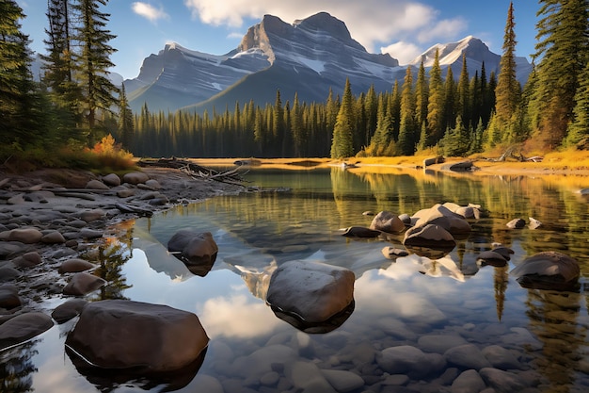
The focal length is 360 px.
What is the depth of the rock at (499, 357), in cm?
325.0
